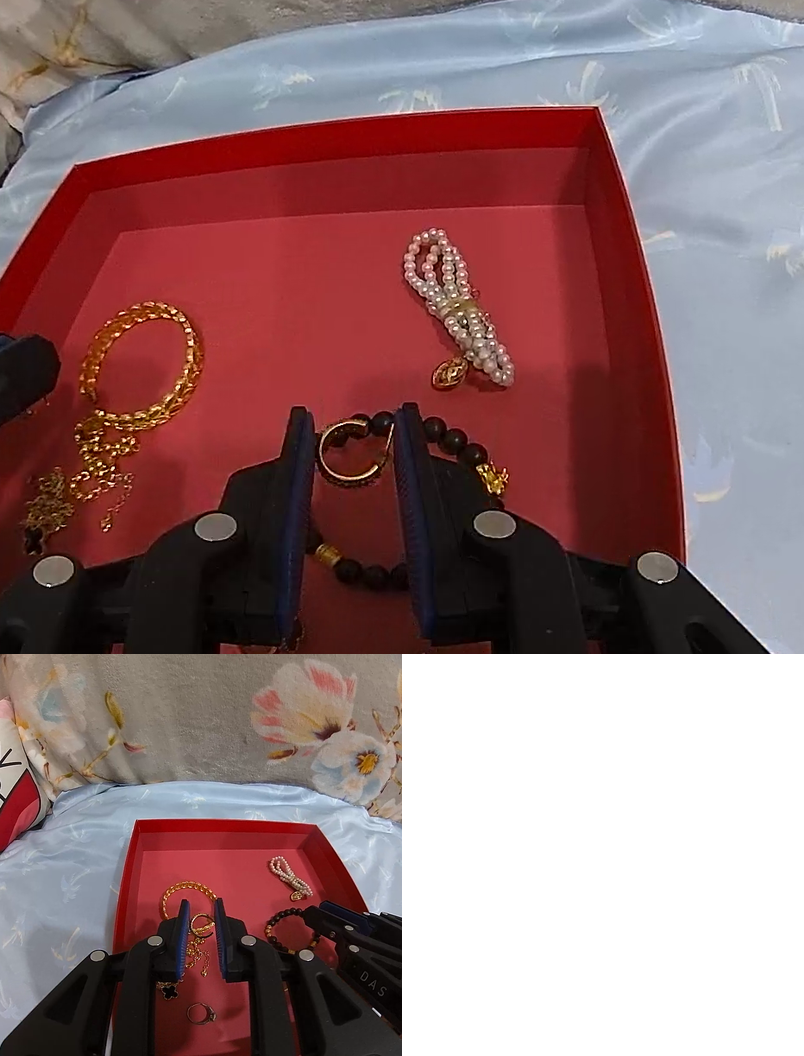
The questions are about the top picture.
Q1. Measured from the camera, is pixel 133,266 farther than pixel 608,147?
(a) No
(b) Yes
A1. b

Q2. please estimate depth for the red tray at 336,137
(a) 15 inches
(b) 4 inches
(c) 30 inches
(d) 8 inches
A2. d

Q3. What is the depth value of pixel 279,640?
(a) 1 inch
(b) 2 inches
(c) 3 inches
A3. c

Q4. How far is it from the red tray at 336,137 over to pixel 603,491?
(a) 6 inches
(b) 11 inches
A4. a

